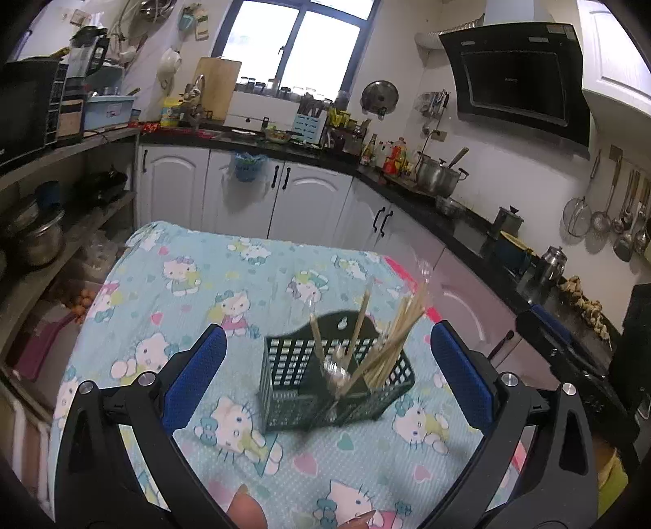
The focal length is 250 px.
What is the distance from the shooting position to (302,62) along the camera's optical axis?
1.504 metres

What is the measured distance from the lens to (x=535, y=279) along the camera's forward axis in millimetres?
657

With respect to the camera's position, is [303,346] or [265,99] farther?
[265,99]

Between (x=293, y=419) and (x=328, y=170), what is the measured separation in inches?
51.75

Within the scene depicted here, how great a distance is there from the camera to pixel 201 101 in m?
1.323

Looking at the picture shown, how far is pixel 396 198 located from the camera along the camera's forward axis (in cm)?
101.7

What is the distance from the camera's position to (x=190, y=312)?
396mm

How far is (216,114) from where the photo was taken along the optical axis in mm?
1434

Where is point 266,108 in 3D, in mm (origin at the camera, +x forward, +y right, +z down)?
(1550, -425, -1092)

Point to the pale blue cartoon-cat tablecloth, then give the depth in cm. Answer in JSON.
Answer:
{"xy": [195, 285], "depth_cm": 45.8}

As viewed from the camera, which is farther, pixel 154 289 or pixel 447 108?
pixel 447 108

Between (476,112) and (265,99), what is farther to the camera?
(265,99)

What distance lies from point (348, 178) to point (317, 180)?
19.2 cm

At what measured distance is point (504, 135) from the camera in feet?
3.275

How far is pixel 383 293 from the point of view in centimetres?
63.2

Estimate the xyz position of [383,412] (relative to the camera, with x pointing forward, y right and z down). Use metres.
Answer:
(0.311, 0.086, 0.223)

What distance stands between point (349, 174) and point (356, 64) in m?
1.085

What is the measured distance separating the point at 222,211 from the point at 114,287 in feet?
3.403

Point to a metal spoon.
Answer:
[335,372]
